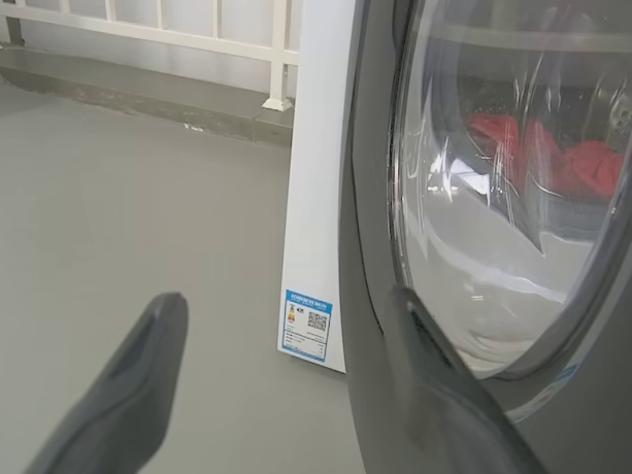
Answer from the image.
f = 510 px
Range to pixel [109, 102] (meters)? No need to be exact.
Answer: Roughly 1.43 m.
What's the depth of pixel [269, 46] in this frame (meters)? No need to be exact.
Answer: Roughly 1.27 m.
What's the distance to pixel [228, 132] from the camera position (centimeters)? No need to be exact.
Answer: Roughly 136 cm.
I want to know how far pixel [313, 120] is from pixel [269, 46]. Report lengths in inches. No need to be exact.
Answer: Roughly 33 in.
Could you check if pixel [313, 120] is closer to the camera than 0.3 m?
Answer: No.
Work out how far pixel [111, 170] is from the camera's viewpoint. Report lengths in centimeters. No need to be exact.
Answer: Roughly 115 cm.
